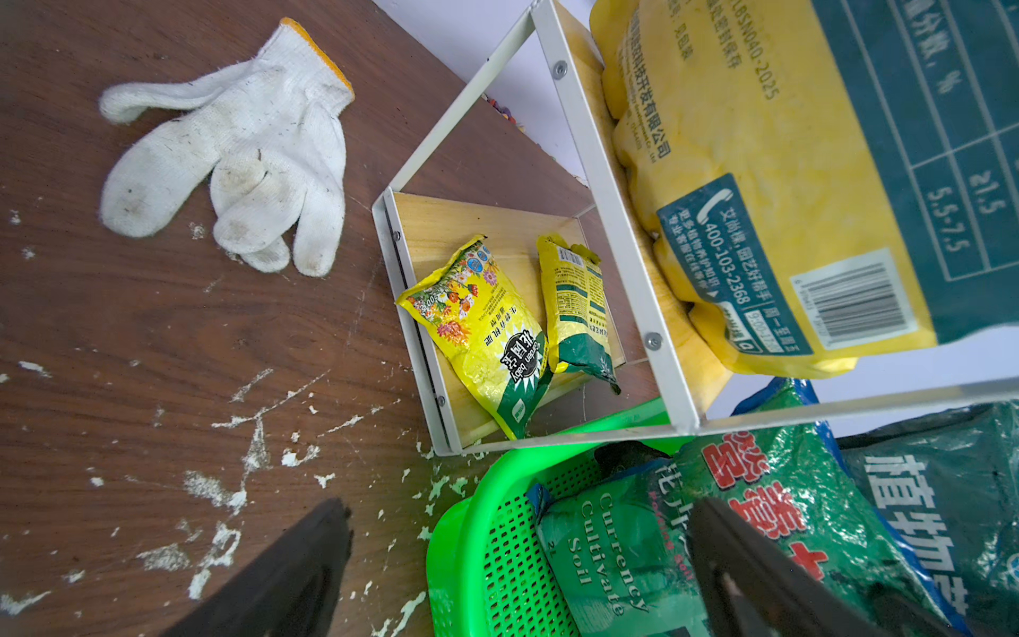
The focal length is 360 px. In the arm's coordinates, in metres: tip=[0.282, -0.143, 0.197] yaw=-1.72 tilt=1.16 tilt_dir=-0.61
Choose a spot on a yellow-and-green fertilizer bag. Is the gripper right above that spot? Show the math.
Yellow-and-green fertilizer bag: pixel (475, 317)
Going straight down, the gripper lands at: (290, 519)
Offset right in the picture: about 0.078 m
Offset up in the picture: about 0.129 m
Picture right, in the arm's axes = (cos(yaw), sin(yaw)) = (cos(-1.72), sin(-1.72)) = (-0.149, -0.989)
Picture up, in the arm's axes = (-sin(yaw), cos(yaw)) = (0.989, -0.149)
Move = offset right * picture right + offset up * picture up = 0.078 * (-0.149, -0.989) + 0.129 * (0.989, -0.149) = (0.116, -0.096) m
Goal = tip + move = (0.282, -0.143) + (0.116, -0.096) = (0.398, -0.239) m
Length of the move = sqrt(0.116^2 + (-0.096)^2) = 0.151 m
Lined up (within 0.02 m)? 0.151 >= 0.02, so no
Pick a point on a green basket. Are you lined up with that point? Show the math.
Green basket: pixel (493, 589)
Going straight down, the gripper lands at: (290, 519)
Offset right in the picture: about 0.151 m
Offset up in the picture: about -0.045 m
Picture right, in the arm's axes = (cos(yaw), sin(yaw)) = (cos(-1.72), sin(-1.72)) = (-0.149, -0.989)
Picture up, in the arm's axes = (-sin(yaw), cos(yaw)) = (0.989, -0.149)
Move = offset right * picture right + offset up * picture up = 0.151 * (-0.149, -0.989) + (-0.045) * (0.989, -0.149) = (-0.067, -0.143) m
Goal = tip + move = (0.282, -0.143) + (-0.067, -0.143) = (0.215, -0.286) m
Length of the move = sqrt((-0.067)^2 + (-0.143)^2) = 0.158 m
Lined up (within 0.02 m)? 0.158 >= 0.02, so no
